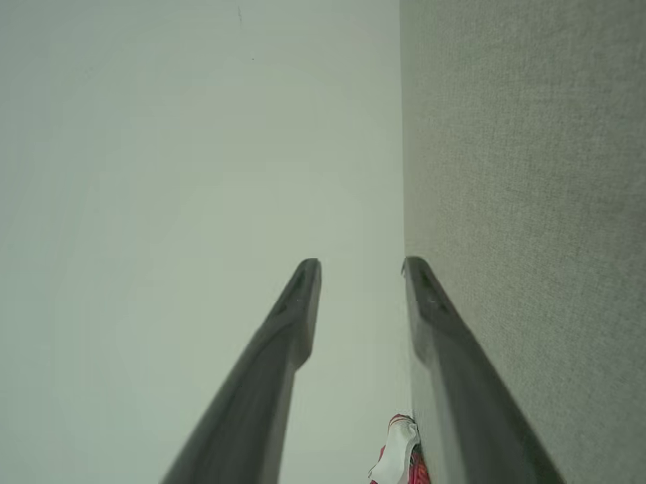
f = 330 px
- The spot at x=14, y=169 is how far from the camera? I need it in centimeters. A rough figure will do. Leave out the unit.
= 59
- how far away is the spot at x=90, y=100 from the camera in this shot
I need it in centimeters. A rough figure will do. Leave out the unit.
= 56
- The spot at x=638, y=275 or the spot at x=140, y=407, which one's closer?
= spot at x=638, y=275
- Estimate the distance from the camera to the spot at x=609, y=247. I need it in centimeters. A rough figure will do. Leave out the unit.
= 12
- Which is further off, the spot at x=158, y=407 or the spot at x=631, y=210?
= spot at x=158, y=407
